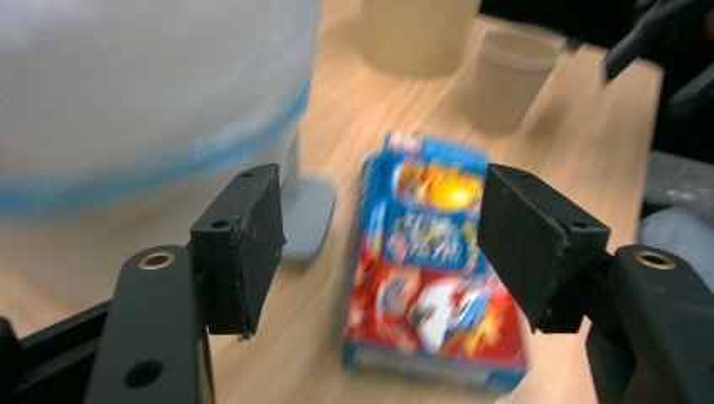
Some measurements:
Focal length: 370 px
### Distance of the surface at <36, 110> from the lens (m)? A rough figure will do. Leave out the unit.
0.09

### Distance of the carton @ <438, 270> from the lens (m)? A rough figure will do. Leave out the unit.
0.21

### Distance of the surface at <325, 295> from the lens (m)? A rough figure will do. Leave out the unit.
0.24

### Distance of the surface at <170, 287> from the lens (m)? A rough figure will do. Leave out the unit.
0.07

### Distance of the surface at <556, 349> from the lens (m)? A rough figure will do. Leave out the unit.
0.22

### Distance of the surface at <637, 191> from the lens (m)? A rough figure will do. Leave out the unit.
0.32

